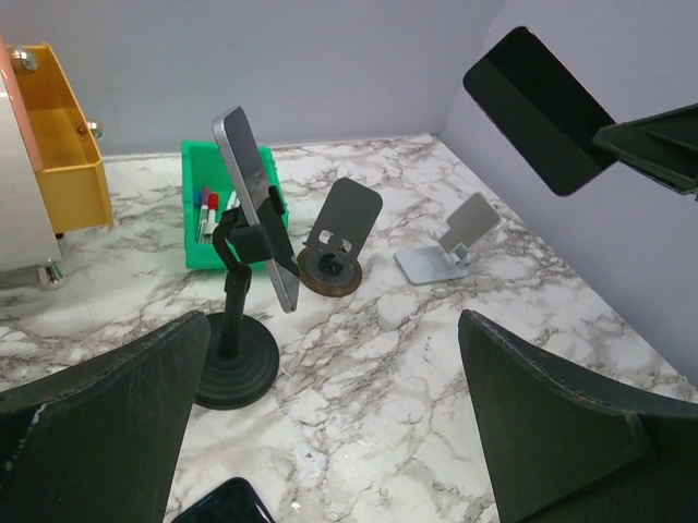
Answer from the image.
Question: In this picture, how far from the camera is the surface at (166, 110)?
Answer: 62.3 centimetres

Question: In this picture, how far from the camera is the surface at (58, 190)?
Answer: 35.8 centimetres

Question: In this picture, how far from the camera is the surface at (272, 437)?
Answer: 42.3 centimetres

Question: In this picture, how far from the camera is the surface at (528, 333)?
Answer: 62.5 centimetres

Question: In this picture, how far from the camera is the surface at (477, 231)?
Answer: 59.9 centimetres

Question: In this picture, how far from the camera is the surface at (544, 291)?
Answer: 70.4 centimetres

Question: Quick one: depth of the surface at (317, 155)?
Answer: 78.0 centimetres

